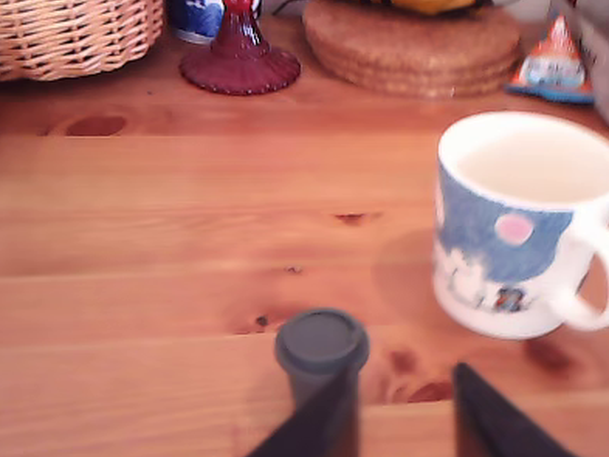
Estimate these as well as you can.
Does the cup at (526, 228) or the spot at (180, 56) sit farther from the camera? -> spot at (180, 56)
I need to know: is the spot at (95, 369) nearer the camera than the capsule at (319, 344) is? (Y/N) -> N.
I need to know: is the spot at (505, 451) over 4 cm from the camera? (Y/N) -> Y.
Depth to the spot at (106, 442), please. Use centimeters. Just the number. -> 28.2
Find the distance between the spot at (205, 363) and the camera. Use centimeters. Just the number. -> 31.3
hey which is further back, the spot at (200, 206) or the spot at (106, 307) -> spot at (200, 206)
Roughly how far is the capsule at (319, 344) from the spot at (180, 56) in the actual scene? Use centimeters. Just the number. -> 37.7
